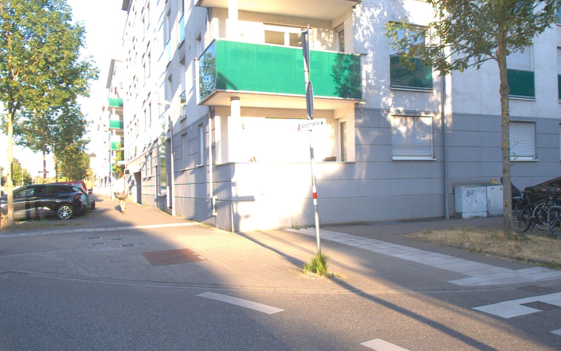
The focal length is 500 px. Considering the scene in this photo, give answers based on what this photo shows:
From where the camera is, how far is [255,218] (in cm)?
1343

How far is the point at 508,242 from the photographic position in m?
9.53

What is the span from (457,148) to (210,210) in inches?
329

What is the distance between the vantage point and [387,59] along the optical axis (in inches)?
606

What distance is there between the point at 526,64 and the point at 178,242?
14.3 metres

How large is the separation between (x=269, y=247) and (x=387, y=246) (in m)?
2.43

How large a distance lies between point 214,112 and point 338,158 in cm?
424

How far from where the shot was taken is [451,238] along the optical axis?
10.6m

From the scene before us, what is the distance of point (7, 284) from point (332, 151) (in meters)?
10.5

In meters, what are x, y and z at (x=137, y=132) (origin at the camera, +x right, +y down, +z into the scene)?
(-10.61, -3.02, 37.18)

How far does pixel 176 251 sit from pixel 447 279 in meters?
5.58

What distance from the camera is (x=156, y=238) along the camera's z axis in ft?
41.4

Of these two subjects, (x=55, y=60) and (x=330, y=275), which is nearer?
(x=330, y=275)

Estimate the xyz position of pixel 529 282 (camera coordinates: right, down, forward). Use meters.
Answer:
(3.51, 1.44, 6.95)

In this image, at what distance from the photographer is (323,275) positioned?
755 centimetres

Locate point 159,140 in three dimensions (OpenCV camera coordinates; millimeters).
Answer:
(-6328, -1748, 26237)

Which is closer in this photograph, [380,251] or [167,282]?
[167,282]

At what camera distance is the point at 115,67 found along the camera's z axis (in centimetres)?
7157

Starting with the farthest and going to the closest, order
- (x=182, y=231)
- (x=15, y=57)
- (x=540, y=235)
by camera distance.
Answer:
(x=15, y=57), (x=182, y=231), (x=540, y=235)

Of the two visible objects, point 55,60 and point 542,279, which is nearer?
point 542,279

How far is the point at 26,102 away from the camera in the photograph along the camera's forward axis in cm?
1848

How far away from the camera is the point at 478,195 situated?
1641 cm

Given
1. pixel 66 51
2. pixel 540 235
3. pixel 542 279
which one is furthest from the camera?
pixel 66 51
